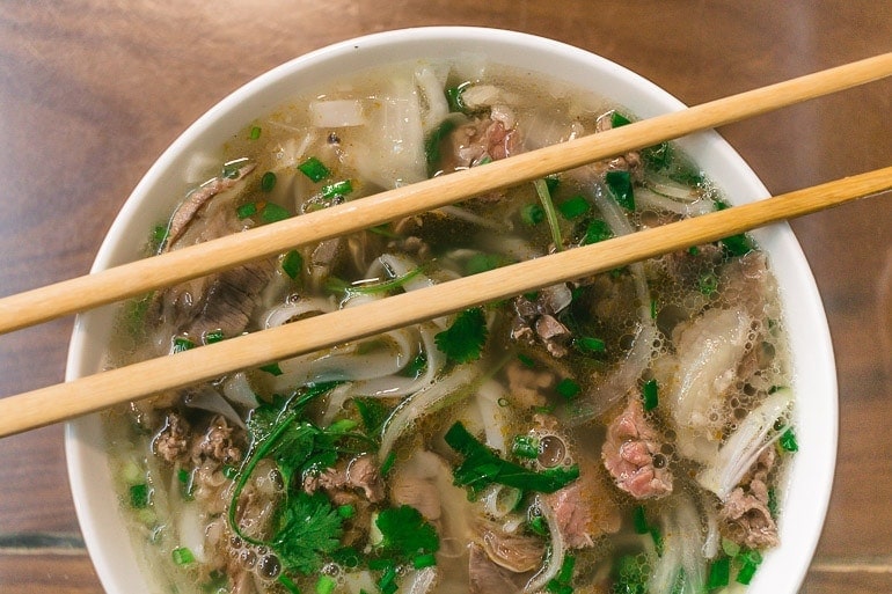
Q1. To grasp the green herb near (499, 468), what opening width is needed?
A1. 1.0 centimetres.

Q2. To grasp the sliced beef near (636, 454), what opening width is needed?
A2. 1.5 centimetres.

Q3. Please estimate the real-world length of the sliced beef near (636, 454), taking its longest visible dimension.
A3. 2.6 centimetres.

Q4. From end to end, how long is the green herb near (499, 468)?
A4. 3.2 centimetres.

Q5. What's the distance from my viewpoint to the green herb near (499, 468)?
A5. 22.0 centimetres.

